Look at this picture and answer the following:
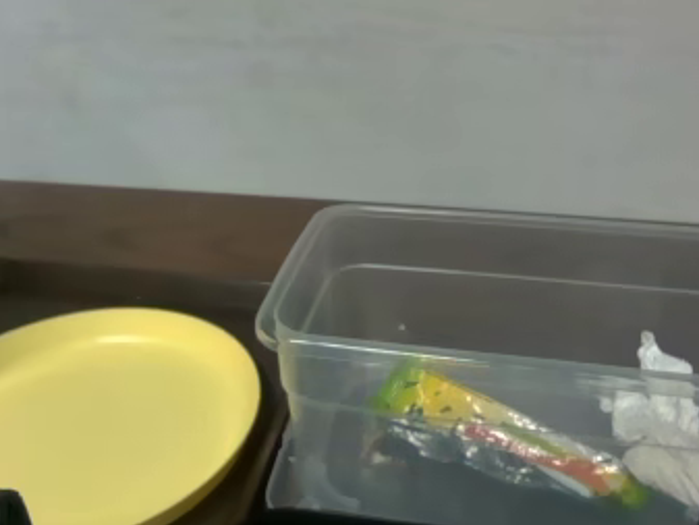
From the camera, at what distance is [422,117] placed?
58.2cm

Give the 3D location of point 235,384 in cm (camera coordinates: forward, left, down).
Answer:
(36.5, 6.2, 6.7)

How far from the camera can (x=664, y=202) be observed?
574 mm

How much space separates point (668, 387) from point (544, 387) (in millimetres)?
43

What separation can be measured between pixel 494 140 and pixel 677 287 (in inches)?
10.54

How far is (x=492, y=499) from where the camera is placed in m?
0.288

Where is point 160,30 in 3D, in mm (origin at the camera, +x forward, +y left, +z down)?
(591, 162, -200)

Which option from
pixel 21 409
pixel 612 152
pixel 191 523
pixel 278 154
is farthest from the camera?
pixel 278 154

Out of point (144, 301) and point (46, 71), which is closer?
point (144, 301)

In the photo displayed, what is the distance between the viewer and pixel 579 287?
0.349m

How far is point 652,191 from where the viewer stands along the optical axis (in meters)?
0.573

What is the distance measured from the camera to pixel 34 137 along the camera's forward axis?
0.663 meters

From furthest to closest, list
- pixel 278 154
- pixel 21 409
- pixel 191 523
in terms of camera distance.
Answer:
pixel 278 154 → pixel 21 409 → pixel 191 523

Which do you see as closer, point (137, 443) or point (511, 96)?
point (137, 443)

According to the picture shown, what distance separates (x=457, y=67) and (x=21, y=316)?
381 mm

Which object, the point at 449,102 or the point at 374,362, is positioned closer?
the point at 374,362

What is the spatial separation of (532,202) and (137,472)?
0.411m

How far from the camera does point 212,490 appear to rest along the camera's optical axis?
310 millimetres

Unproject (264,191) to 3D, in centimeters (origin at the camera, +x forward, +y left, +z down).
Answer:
(64.2, 8.0, -6.6)

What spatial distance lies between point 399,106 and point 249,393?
12.49 inches

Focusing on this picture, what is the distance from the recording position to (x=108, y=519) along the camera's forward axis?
29.5cm

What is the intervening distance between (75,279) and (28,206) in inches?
7.28

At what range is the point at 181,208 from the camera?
0.617 metres
